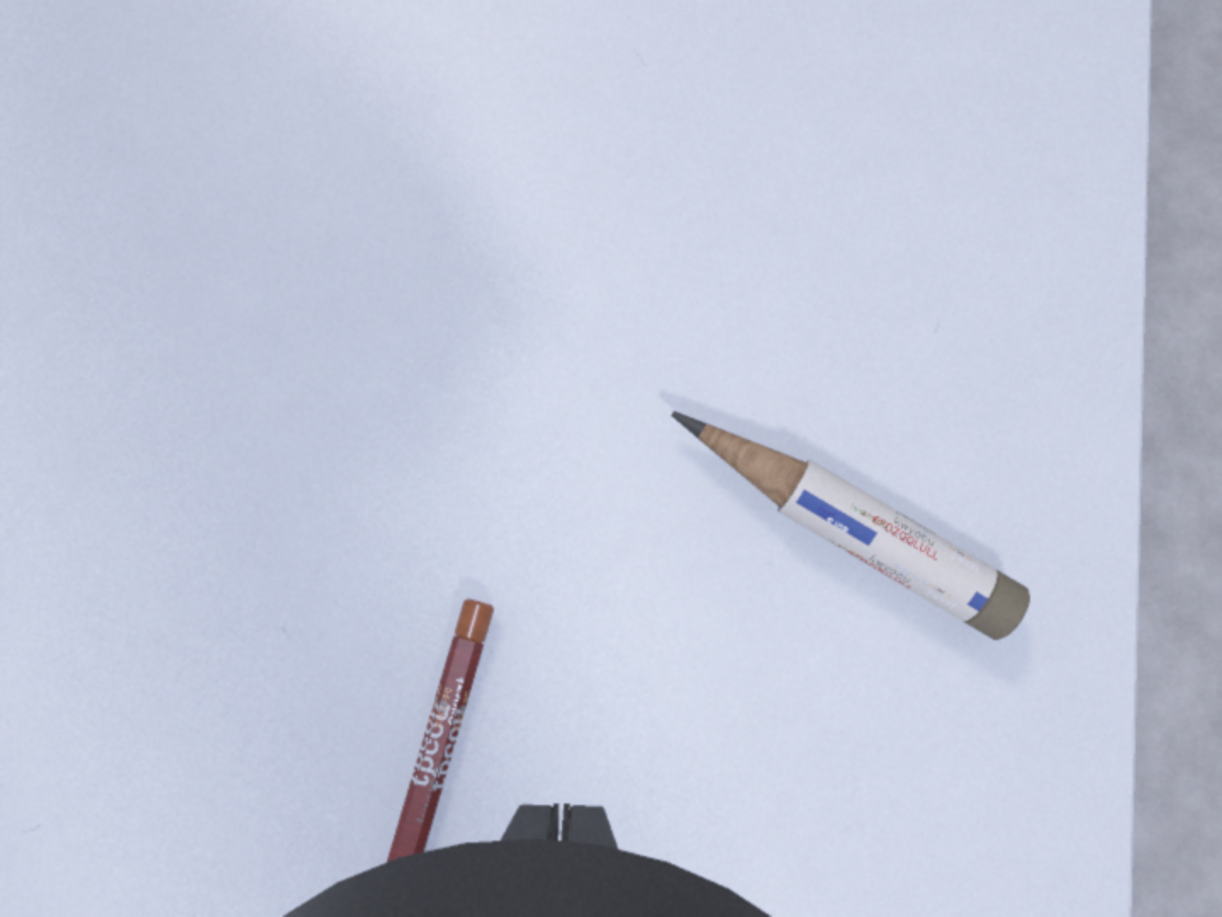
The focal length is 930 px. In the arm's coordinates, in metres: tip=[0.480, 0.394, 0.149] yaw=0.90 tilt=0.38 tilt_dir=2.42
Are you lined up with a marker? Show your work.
Marker: at (874, 532)
Going straight down, the gripper lands at: (569, 733)
Error right in the image: about 0.090 m
Error up in the image: about 0.061 m
Image right, in the arm's axes = (cos(yaw), sin(yaw)) = (cos(0.90), sin(0.90)) = (0.622, 0.783)
Image up, in the arm's axes = (-sin(yaw), cos(yaw)) = (-0.783, 0.622)
Move = error right * image right + error up * image up = 0.090 * (0.622, 0.783) + 0.061 * (-0.783, 0.622) = (0.008, 0.108) m
New position = tip + move = (0.480, 0.394) + (0.008, 0.108) = (0.488, 0.502) m
Distance to move = sqrt(0.008^2 + 0.108^2) = 0.108 m
Lined up (within 0.02 m)? 0.108 >= 0.02, so no
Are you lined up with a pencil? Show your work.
Pencil: at (442, 729)
Going straight down, the gripper lands at: (569, 733)
Error right in the image: about -0.037 m
Error up in the image: about 0.001 m
Image right, in the arm's axes = (cos(yaw), sin(yaw)) = (cos(0.90), sin(0.90)) = (0.622, 0.783)
Image up, in the arm's axes = (-sin(yaw), cos(yaw)) = (-0.783, 0.622)
Move = error right * image right + error up * image up = -0.037 * (0.622, 0.783) + 0.001 * (-0.783, 0.622) = (-0.024, -0.028) m
New position = tip + move = (0.480, 0.394) + (-0.024, -0.028) = (0.456, 0.366) m
Distance to move = sqrt((-0.024)^2 + (-0.028)^2) = 0.037 m
Lined up (within 0.02 m)? 0.037 >= 0.02, so no
